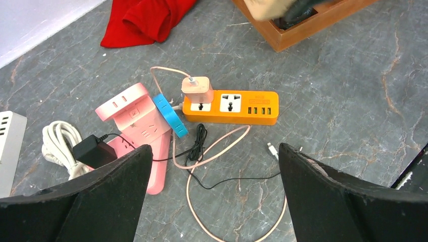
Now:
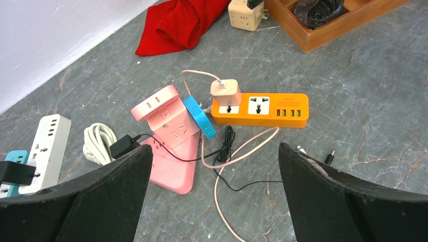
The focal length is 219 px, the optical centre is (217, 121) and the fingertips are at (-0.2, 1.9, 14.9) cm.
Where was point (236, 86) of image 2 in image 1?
[208, 84]
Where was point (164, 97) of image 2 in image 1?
[132, 96]
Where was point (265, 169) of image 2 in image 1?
[237, 166]
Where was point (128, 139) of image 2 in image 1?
[94, 139]
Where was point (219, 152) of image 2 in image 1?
[191, 151]
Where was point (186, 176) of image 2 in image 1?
[158, 175]
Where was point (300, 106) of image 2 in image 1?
[270, 104]
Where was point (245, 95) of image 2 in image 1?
[217, 92]
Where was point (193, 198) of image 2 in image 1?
[164, 197]
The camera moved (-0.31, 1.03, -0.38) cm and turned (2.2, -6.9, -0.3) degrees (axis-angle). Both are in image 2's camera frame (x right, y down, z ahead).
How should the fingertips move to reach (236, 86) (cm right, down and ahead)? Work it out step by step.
In image 1: (208, 84)
Lens distortion: small
With the camera's turn undone = (208, 84) rotated by (-2.2, 6.9, 0.3) degrees = (235, 93)
Parallax in y = 93 - 86 = 7 px, too small to triangulate
Depth by eye: about 33.4 cm
Right of the camera = (x - centre x) * depth / focal length = (236 - 217) * 33.4 / 219 = 2.9 cm
Down from the camera = (y - centre y) * depth / focal length = (86 - 121) * 33.4 / 219 = -5.3 cm
From the fingertips = (right, down, depth) - fingertips = (2.9, -5.3, 33.4) - (-0.2, 1.9, 14.9) = (3.1, -7.2, 18.5) cm
Is that point where the fingertips would close? no
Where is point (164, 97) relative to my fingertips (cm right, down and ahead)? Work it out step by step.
In image 1: (132, 96)
Lens distortion: small
With the camera's turn undone = (132, 96) rotated by (-2.2, 6.9, 0.3) degrees = (161, 105)
Parallax in y = 105 - 97 = 8 px, too small to triangulate
Depth by eye: about 28.0 cm
Right of the camera = (x - centre x) * depth / focal length = (164 - 217) * 28.0 / 219 = -6.8 cm
Down from the camera = (y - centre y) * depth / focal length = (97 - 121) * 28.0 / 219 = -3.1 cm
From the fingertips = (right, down, depth) - fingertips = (-6.8, -3.1, 28.0) - (-0.2, 1.9, 14.9) = (-6.6, -5.0, 13.1) cm
Is that point where the fingertips would close? no
